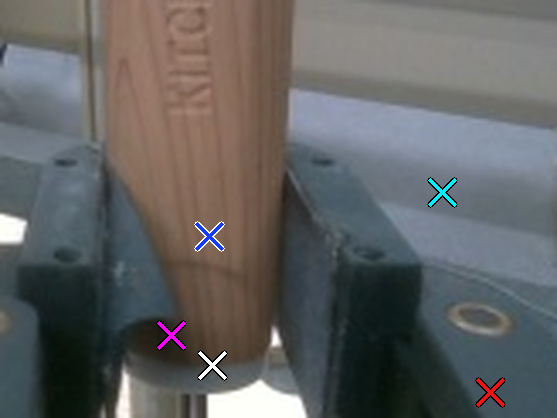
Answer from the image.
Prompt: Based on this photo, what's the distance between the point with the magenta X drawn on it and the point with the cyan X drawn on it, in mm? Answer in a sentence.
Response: The segment joining the point with the magenta X drawn on it and the point with the cyan X drawn on it has a length of 1986 mm.

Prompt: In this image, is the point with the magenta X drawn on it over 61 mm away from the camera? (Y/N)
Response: Y.

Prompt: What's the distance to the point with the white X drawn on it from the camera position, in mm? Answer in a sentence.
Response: The depth at the point with the white X drawn on it is 97 mm.

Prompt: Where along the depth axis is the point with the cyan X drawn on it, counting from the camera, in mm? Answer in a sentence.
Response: The range from the camera to the point with the cyan X drawn on it is 2035 mm.

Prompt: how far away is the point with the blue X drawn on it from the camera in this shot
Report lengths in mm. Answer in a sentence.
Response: The distance between the lens and the point with the blue X drawn on it is 93 mm.

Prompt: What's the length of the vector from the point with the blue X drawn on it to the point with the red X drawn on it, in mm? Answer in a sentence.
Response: The direct distance between the point with the blue X drawn on it and the point with the red X drawn on it works out to 38 mm.

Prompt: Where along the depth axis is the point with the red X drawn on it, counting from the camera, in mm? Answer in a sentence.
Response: The depth of the point with the red X drawn on it is 67 mm.

